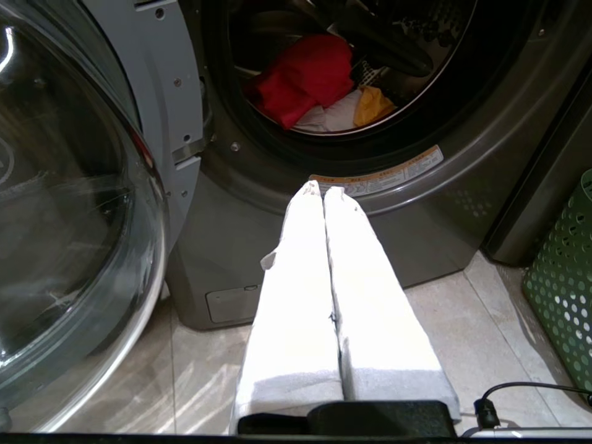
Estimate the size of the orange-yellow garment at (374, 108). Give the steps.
Actual span ≈ 5.9 cm
Edges: (357, 105), (389, 112)
Span in the image = √((389 − 357)² + (112 − 105)²) = 33 px
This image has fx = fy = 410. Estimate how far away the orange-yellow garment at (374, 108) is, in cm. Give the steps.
Depth = focal length × actual span / span in the image = 410 × 5.9 / 33 = 73.3 cm
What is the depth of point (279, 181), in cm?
60.3
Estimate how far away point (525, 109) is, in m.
0.608
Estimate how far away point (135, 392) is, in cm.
74.7
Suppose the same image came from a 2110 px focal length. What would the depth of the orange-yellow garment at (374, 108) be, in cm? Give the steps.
Depth = focal length × actual span / span in the image = 2110 × 5.9 / 33 = 377.2 cm
